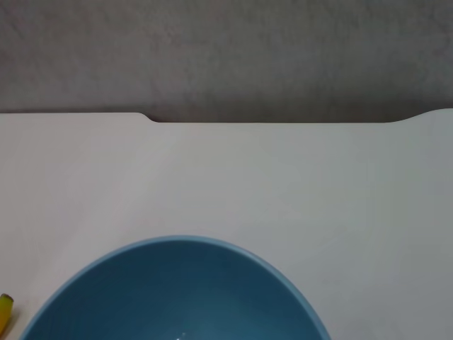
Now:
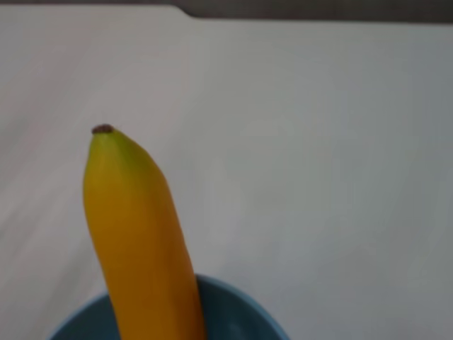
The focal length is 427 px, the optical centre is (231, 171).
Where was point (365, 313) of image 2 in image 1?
out of view
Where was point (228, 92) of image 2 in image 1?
[176, 179]
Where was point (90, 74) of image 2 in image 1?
[67, 169]
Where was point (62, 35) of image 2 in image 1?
[46, 137]
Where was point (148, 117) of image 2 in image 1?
[110, 203]
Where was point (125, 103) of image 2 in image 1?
[93, 192]
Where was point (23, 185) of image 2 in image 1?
[3, 266]
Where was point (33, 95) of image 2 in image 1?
[18, 190]
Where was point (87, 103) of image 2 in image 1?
[62, 193]
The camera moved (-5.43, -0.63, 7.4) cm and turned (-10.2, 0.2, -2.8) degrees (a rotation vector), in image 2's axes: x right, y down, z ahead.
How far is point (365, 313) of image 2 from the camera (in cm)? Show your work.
Match in image 1: out of view, so can't triangulate
Depth ≈ 22.3 cm
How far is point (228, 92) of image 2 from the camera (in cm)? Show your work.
Match in image 1: (176, 179)
Lens distortion: small
Without the rotation = (176, 179) rotated by (10.2, -0.2, 2.8) degrees = (175, 100)
Parallax in x = 175 - 228 = -53 px
Pixels from centre = 175 - 231 = -56 px
Depth = (focal length * move right - pixels from centre * move ahead) / parallax = (427 * (-5.43) - (-56) * 7.4) / (-53) = (-2318.61 - (-414.4)) / (-53) = -1904.21 / (-53) = 35.9 cm
